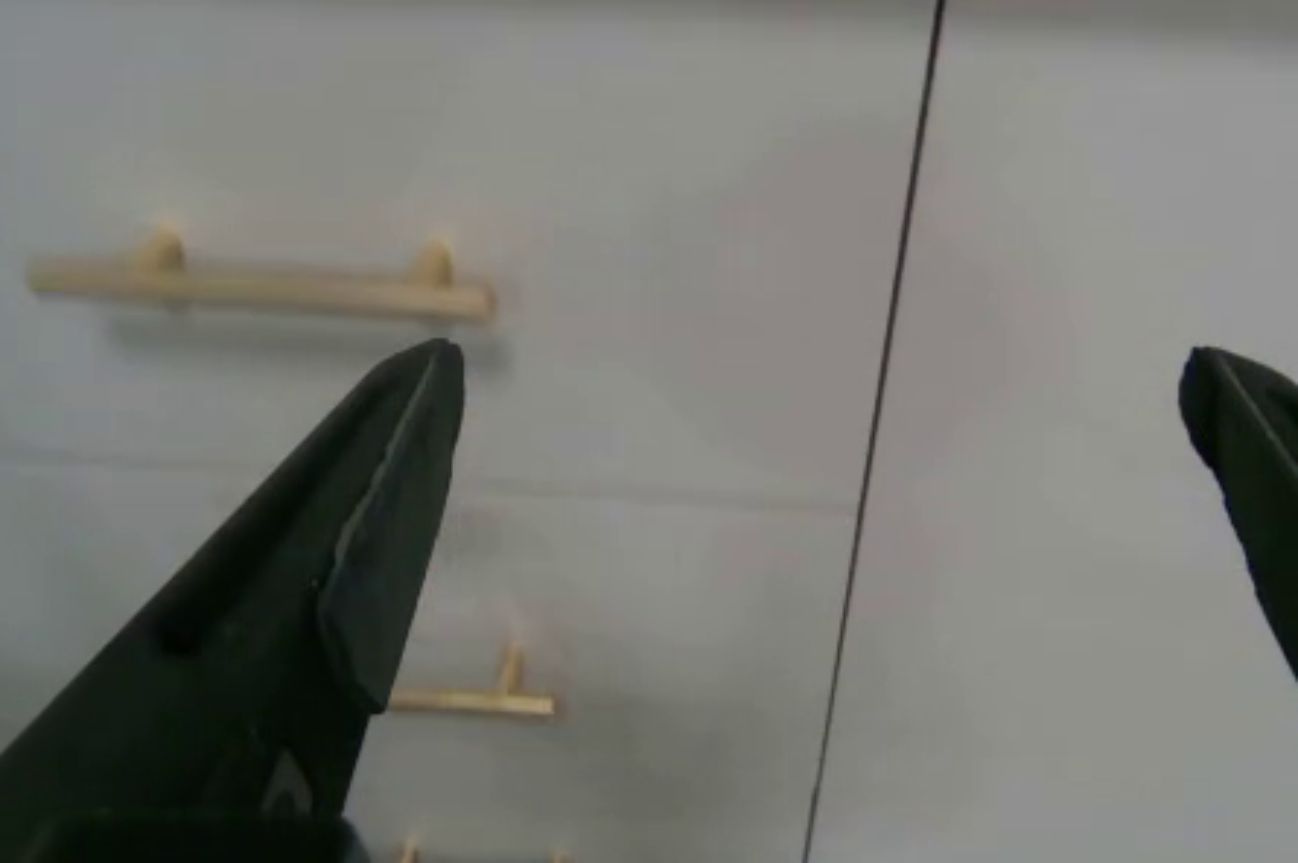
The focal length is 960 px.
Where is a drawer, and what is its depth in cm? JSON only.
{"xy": [605, 103], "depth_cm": 26.3}
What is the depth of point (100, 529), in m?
0.39
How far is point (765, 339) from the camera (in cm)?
31.9
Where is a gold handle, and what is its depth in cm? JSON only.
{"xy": [144, 278], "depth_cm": 29.6}
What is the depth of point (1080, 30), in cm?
24.6
